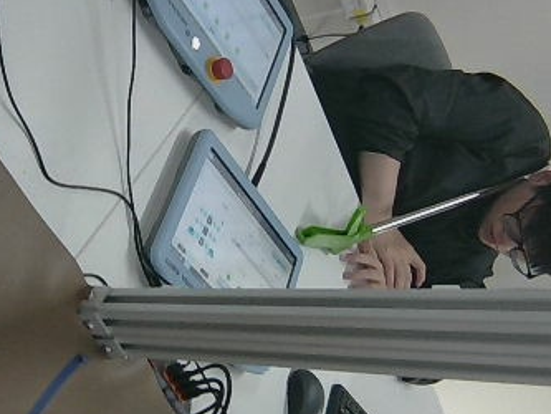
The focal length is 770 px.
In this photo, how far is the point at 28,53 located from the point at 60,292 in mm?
274

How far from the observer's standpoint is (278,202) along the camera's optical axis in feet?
3.84

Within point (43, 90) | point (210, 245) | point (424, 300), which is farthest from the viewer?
point (210, 245)

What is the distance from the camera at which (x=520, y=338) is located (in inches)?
19.28

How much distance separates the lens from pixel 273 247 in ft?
3.63

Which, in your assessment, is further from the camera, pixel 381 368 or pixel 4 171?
pixel 4 171

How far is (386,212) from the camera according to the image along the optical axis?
1.43 m

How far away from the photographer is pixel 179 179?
0.94m

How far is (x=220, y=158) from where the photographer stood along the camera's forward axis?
99.5 cm

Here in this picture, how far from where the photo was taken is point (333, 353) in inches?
22.03

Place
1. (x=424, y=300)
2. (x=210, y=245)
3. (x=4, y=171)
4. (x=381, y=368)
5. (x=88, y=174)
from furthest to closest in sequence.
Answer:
(x=210, y=245) > (x=88, y=174) > (x=4, y=171) > (x=381, y=368) > (x=424, y=300)

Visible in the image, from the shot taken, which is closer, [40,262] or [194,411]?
[40,262]

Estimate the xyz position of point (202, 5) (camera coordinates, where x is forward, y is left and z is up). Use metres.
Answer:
(0.989, 0.094, 0.258)

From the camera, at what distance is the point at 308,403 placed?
46.36 inches

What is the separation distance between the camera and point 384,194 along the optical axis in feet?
4.66

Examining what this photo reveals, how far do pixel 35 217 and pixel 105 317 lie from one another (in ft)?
0.33

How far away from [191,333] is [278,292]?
3.27 inches

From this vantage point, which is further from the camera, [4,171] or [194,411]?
[194,411]

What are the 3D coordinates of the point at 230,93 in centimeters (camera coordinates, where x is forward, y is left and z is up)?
(103.0, 6.0, 15.1)

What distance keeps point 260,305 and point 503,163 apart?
1.00 m

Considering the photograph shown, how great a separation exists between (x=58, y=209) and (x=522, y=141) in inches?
38.03

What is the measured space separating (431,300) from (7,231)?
0.33 m

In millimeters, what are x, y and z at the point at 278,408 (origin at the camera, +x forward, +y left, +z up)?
(1138, -5, -298)
